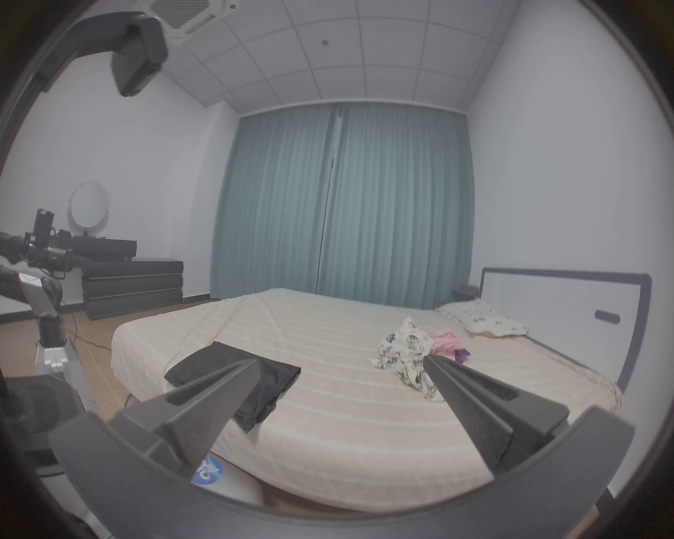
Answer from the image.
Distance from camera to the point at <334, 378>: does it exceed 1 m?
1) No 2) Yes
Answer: 1)
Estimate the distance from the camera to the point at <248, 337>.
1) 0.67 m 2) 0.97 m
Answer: 1)
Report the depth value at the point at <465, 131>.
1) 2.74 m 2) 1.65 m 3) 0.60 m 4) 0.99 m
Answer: 2)
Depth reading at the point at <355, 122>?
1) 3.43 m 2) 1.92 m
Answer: 2)
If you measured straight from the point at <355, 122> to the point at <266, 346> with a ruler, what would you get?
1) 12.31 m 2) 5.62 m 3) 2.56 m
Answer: 3)
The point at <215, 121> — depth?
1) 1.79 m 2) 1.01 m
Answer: 1)
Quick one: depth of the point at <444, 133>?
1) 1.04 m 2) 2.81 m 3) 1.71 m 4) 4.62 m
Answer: 3)
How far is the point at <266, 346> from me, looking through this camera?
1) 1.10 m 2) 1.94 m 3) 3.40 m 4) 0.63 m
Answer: 4)
